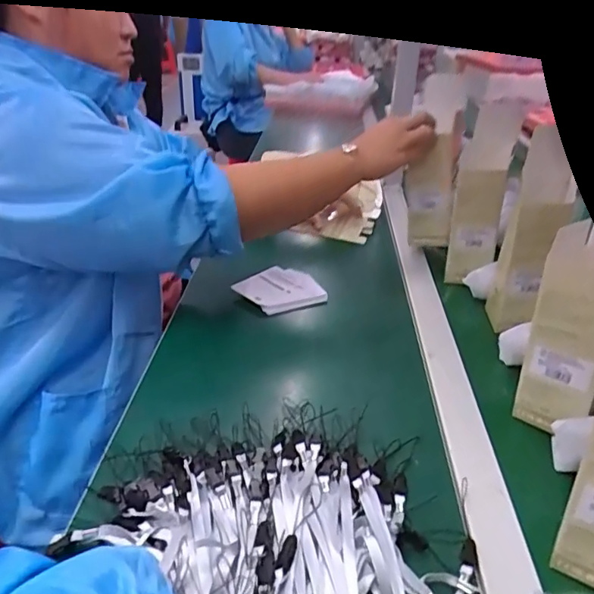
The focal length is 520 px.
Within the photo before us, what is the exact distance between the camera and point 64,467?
659 millimetres

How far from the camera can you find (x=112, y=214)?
1.932 feet

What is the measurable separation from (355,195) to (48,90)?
20.55 inches

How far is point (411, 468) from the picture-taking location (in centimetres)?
44.8

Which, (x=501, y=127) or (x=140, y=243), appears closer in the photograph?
(x=140, y=243)

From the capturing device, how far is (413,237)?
85.3 centimetres

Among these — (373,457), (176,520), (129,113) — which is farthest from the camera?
(129,113)

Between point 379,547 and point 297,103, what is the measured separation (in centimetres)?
247.9

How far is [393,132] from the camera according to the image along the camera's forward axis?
74.1 cm

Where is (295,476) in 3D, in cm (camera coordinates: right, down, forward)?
(-0.2, 14.3, 41.4)

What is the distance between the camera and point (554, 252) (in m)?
0.446

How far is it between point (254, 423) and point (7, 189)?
400 millimetres

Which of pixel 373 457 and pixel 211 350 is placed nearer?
pixel 373 457

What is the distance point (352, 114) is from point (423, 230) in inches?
75.54

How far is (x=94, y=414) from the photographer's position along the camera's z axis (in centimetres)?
67.5

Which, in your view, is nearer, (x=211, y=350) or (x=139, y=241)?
(x=139, y=241)

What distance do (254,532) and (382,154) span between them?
55.4 centimetres

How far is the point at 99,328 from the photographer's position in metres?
0.720

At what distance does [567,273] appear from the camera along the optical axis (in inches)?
17.77

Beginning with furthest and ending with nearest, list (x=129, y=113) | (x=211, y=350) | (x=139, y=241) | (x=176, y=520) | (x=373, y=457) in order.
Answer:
(x=129, y=113) → (x=211, y=350) → (x=139, y=241) → (x=373, y=457) → (x=176, y=520)

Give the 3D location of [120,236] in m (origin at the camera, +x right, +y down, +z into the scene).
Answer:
(-0.202, -0.069, 0.596)

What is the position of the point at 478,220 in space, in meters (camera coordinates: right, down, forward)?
(0.258, -0.108, 0.740)

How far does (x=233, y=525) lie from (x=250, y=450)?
8.6 cm
